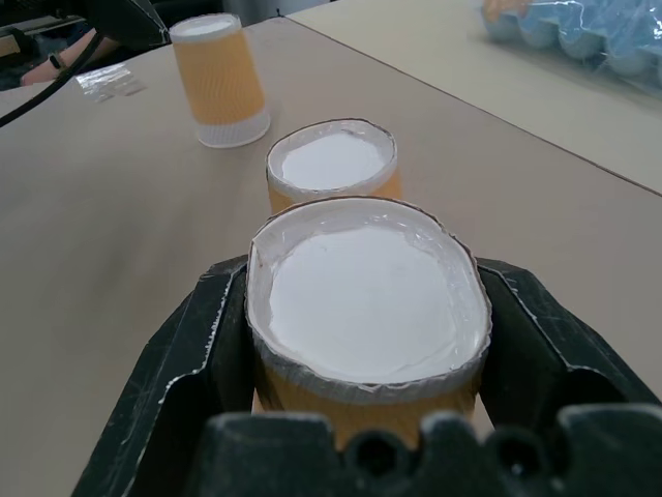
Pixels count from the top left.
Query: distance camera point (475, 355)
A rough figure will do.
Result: 7 centimeters.
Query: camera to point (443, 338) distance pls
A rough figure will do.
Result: 7 centimeters.
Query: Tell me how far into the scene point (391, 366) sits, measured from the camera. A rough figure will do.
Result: 7 centimeters.
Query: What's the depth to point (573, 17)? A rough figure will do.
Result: 36 centimeters.
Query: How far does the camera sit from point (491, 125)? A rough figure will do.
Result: 33 centimeters.
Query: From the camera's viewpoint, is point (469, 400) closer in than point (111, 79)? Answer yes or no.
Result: Yes.
